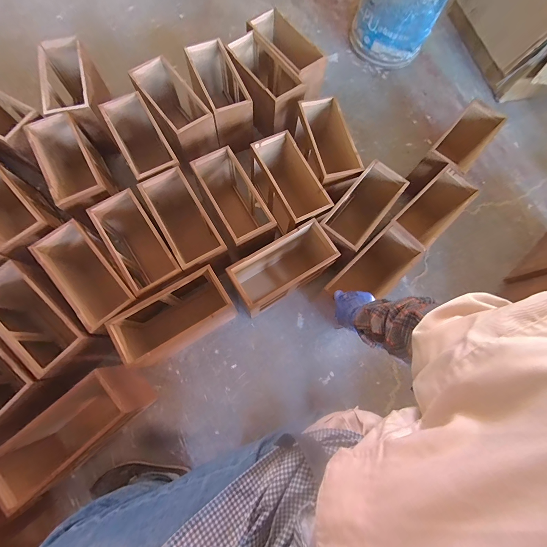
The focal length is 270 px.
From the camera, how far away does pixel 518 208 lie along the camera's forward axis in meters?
1.00

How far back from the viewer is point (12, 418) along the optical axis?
0.74 m

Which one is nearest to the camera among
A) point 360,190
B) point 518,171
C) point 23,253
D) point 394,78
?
point 23,253

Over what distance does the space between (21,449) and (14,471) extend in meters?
0.05

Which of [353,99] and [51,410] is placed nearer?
[51,410]

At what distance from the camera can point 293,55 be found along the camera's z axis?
961mm

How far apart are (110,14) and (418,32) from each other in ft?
4.39

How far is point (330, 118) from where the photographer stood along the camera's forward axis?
0.88 meters

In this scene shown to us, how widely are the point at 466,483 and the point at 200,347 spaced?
0.79 m

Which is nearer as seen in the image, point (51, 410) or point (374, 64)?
point (51, 410)

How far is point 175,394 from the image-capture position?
2.746 feet

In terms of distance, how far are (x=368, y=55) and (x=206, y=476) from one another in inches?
57.92

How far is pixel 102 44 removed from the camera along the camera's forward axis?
1207mm

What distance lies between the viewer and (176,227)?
85.9cm

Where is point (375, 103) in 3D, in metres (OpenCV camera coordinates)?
(0.415, -0.692, 1.120)

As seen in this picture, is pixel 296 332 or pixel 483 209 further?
pixel 483 209

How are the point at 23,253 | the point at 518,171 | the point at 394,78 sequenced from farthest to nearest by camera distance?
the point at 394,78
the point at 518,171
the point at 23,253

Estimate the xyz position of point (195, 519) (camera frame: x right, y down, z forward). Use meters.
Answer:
(-0.100, 0.318, 0.355)

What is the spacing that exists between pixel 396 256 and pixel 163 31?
4.604 ft

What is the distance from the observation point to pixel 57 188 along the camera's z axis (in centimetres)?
76.4

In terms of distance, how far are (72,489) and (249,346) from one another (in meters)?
0.65

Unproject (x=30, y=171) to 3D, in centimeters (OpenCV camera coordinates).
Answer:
(-90.2, -38.0, 102.0)

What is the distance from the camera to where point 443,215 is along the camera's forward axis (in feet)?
2.71
